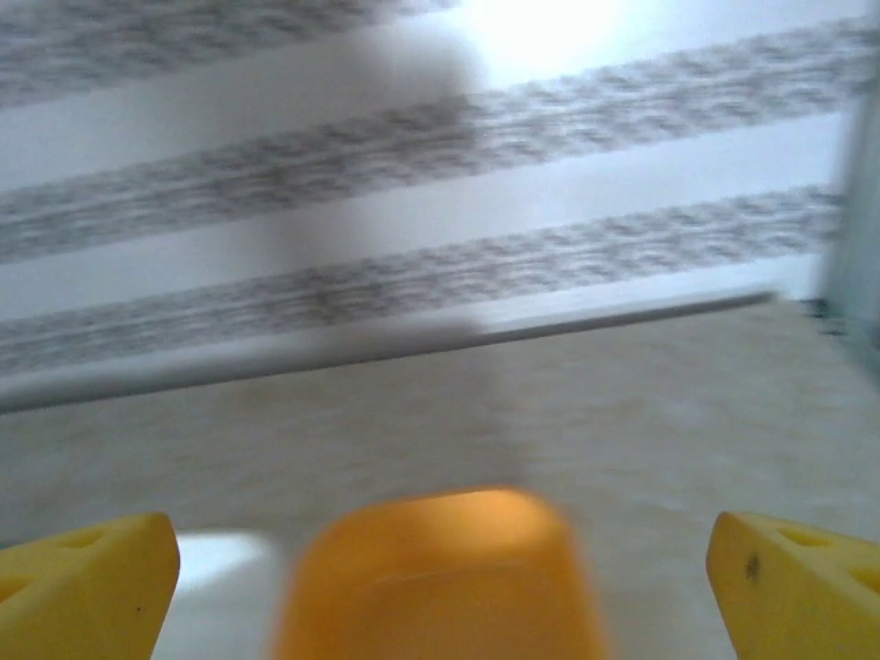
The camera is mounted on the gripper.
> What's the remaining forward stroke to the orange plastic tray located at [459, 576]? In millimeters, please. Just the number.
180
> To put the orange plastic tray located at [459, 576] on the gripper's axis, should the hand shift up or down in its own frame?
down
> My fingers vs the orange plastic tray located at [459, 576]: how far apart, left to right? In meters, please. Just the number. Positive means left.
-0.013
